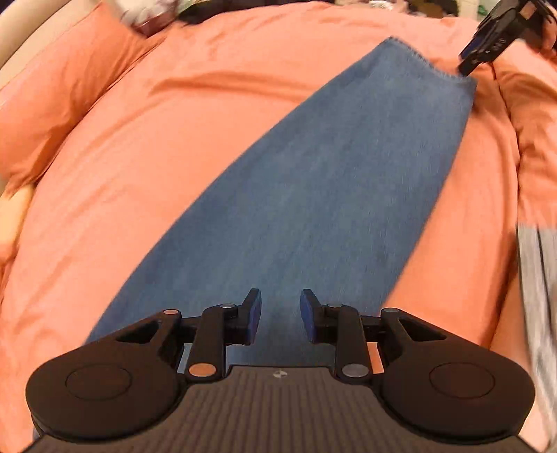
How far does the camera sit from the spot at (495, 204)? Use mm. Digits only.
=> 210
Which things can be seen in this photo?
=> A dark blue piece of fabric, orange and patterned bedding, a striped cloth, and black gripper parts are in view.
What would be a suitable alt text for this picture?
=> A dark blue cloth lies spread over orange bedding, with a black gripper in the foreground.
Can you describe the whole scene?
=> A long piece of dark blue fabric is spread over rumpled orange bedding that has a pale pattern in places. A black two-fingered gripper reaches in from the bottom edge, and another dark gripper-like device is at the top right, by the end of the fabric. A striped cloth shows at the right edge.
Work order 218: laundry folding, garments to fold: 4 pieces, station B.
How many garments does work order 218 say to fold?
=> 4 pieces
